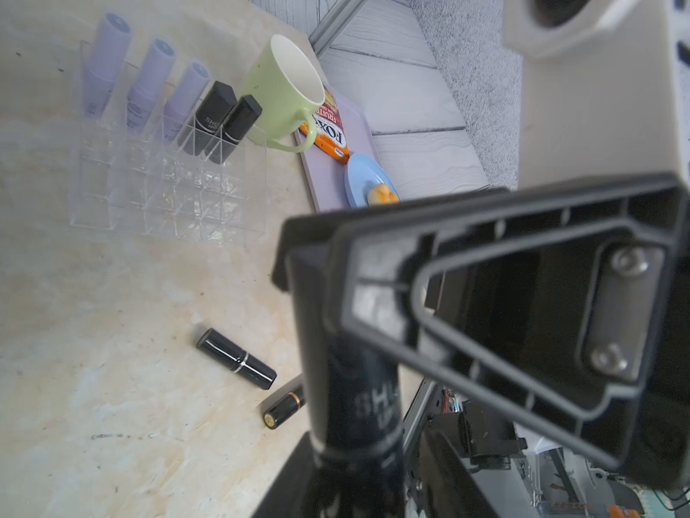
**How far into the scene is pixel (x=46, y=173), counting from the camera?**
0.233 m

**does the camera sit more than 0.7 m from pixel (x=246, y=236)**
no

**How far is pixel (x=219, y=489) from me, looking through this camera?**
0.232 m

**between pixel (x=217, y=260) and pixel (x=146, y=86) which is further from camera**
pixel (x=217, y=260)

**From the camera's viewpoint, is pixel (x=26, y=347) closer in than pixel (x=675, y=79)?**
no

